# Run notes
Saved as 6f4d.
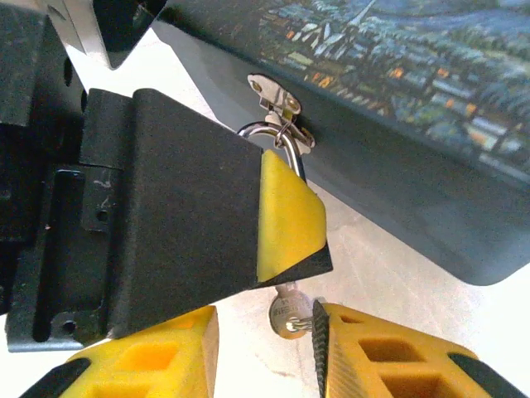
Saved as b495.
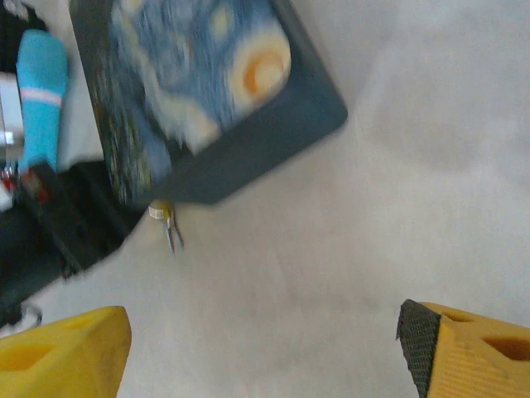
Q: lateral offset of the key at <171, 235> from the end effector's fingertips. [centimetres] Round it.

Best guess: 7cm left.

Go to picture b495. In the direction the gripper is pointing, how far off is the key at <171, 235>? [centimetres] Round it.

Approx. 15cm.

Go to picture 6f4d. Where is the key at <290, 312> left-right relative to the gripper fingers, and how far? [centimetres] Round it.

Should be 1cm right.

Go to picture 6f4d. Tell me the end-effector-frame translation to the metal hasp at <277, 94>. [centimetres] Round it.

Move 0cm right, 6cm up and 4cm forward.

